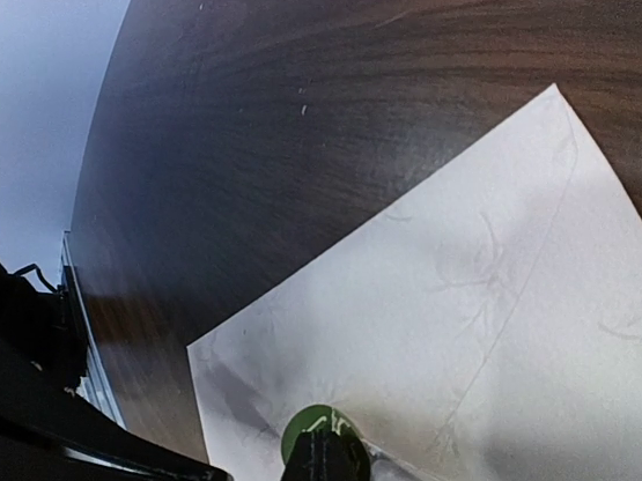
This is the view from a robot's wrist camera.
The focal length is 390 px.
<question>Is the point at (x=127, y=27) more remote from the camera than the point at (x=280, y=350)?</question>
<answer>Yes</answer>
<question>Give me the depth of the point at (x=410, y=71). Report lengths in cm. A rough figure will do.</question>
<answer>9 cm</answer>
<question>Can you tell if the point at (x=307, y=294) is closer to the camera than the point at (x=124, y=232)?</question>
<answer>Yes</answer>
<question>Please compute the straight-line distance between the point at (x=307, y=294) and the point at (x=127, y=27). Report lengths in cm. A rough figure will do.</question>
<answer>48 cm</answer>
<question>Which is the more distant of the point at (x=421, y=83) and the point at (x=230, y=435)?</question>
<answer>The point at (x=230, y=435)</answer>
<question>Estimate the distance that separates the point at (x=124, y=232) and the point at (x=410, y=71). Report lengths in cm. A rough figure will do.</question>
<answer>23 cm</answer>
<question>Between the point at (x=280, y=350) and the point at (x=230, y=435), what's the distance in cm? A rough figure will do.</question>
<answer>5 cm</answer>
